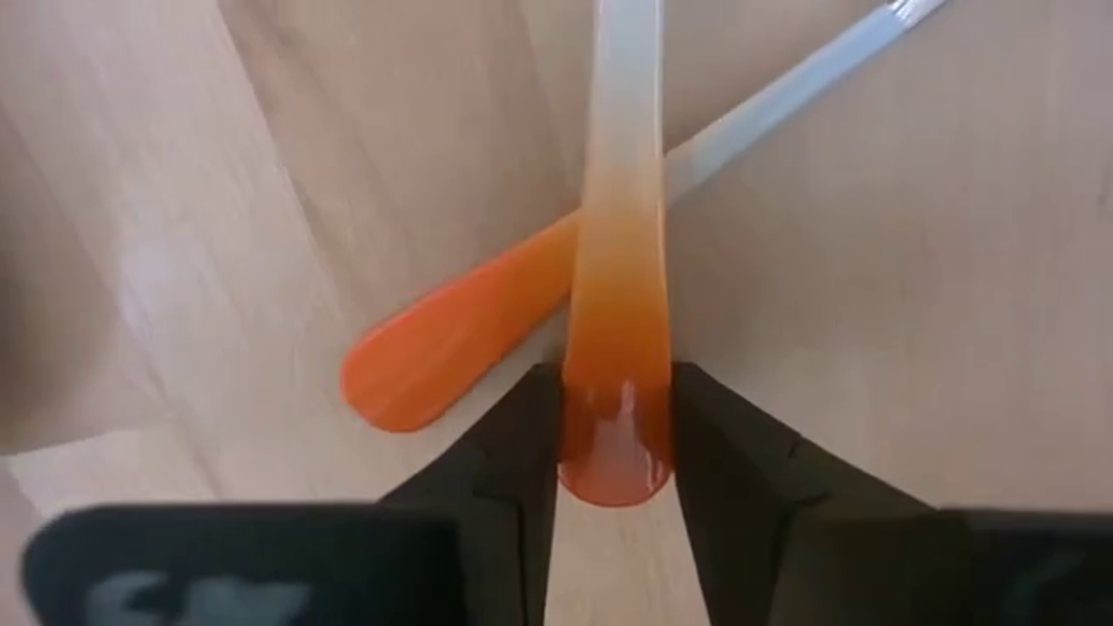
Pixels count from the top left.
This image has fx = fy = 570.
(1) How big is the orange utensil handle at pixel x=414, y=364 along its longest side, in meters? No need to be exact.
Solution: 0.05
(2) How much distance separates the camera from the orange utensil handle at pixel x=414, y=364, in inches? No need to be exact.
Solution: 4
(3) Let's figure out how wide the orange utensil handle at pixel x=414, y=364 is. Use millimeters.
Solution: 16
